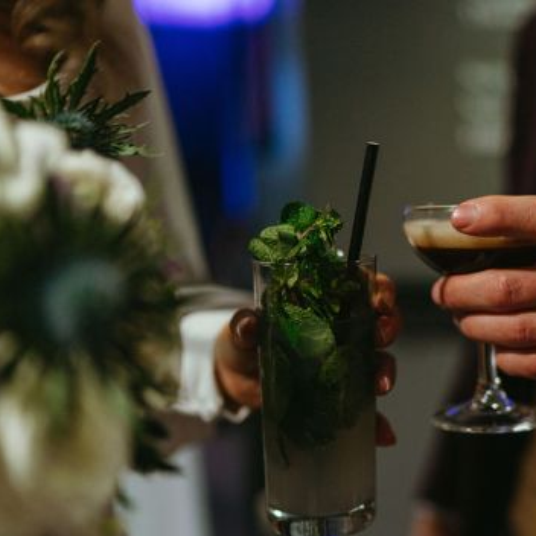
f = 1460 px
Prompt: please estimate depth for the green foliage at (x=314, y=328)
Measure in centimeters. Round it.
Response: The camera is 70 cm from the green foliage at (x=314, y=328).

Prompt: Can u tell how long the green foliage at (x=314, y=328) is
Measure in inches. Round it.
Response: Probably 5 in.

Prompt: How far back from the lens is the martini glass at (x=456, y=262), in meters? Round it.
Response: Around 0.81 m.

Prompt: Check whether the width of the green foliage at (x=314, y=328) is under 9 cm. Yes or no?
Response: yes

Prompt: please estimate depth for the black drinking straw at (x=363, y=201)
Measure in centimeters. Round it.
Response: 71 cm or so.

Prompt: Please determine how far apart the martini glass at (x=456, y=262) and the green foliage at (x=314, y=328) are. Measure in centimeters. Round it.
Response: That's roughly 13 cm.

